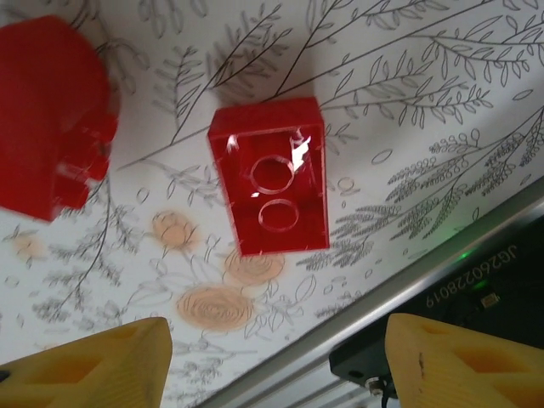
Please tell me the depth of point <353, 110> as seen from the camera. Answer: approx. 109 mm
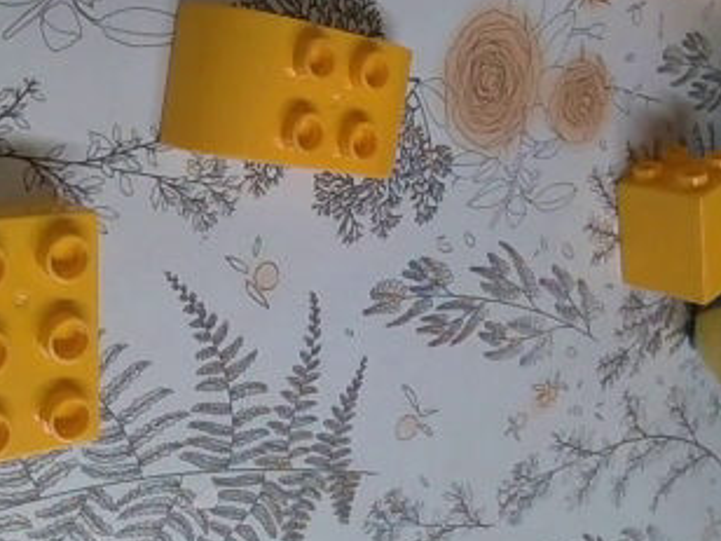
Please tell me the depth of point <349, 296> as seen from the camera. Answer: approx. 246 mm
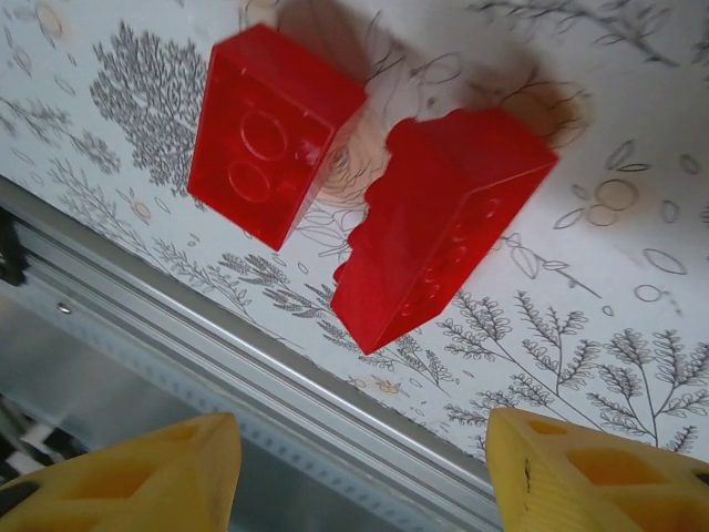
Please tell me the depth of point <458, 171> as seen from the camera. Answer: approx. 78 mm
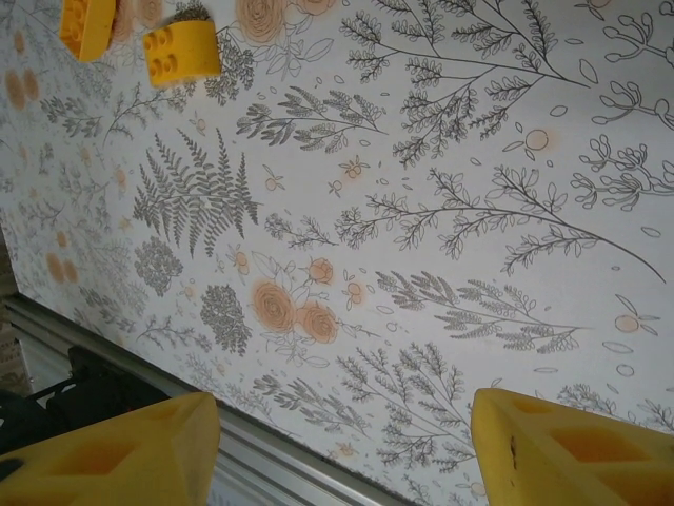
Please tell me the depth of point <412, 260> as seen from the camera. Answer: approx. 229 mm
